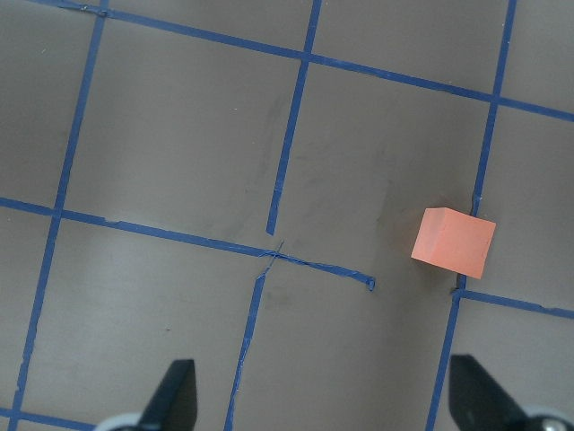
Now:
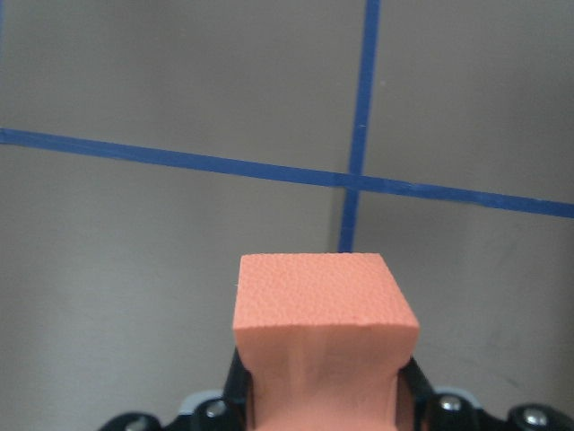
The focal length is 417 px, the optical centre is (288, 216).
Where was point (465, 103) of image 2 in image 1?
[372, 19]
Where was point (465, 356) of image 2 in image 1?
[364, 163]
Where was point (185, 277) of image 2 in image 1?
[206, 102]
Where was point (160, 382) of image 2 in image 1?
[187, 161]
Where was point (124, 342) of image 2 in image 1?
[169, 136]
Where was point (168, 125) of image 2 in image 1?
[204, 16]
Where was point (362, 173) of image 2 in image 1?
[311, 53]
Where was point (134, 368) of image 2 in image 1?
[173, 152]
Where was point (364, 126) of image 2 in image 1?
[314, 27]
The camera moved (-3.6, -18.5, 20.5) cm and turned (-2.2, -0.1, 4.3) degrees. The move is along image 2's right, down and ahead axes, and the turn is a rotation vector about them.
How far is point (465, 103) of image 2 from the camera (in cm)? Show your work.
Same point in image 1: (372, 19)
Lens distortion: small
With the camera's turn undone = (372, 19) rotated by (2.2, 0.1, -4.3) degrees = (358, -7)
Disparity in y = -7 - 103 = -110 px
Pixels from centre = -7 - 216 = -223 px
Depth = (focal length · move down - pixels from centre · move ahead) / disparity = (417 · (-18.5) - (-223) · 20.5) / (-110) = (-7714.5 - (-4571.5)) / (-110) = -3143 / (-110) = 28.6 cm
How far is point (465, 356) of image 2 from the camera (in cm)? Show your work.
Same point in image 1: (364, 163)
Lens distortion: small
With the camera's turn undone = (364, 163) rotated by (2.2, 0.1, -4.3) degrees = (360, 141)
Disparity in y = 141 - 356 = -215 px
Pixels from centre = 141 - 216 = -75 px
Depth = (focal length · move down - pixels from centre · move ahead) / disparity = (417 · (-18.5) - (-75) · 20.5) / (-215) = (-7714.5 - (-1537.5)) / (-215) = -6177 / (-215) = 28.7 cm
